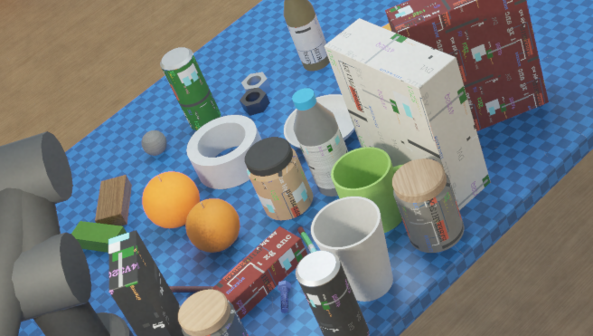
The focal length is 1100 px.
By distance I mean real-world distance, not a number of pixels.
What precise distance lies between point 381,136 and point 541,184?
21.5 cm

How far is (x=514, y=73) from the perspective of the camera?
4.897ft

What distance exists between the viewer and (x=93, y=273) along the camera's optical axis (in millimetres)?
1573

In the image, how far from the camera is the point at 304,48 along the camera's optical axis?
1.736m

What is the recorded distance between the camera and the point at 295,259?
1.448m

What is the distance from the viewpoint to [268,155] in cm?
148.0

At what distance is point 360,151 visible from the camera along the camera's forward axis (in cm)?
145.9

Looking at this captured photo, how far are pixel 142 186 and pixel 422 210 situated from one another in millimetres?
520

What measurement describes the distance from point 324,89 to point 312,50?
6.8cm

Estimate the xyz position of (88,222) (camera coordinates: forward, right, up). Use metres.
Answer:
(1.626, -0.308, -0.080)

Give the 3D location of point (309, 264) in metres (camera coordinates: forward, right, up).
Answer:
(1.260, 0.015, -0.110)

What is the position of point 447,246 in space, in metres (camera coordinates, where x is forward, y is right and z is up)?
(1.386, 0.190, -0.098)

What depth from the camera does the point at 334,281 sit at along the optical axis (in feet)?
4.076

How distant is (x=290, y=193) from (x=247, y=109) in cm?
27.1

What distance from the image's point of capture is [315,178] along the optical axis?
152.9 cm

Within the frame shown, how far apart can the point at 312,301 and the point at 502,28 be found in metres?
0.455

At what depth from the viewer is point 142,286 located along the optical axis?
4.180 feet

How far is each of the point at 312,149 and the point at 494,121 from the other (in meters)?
0.264
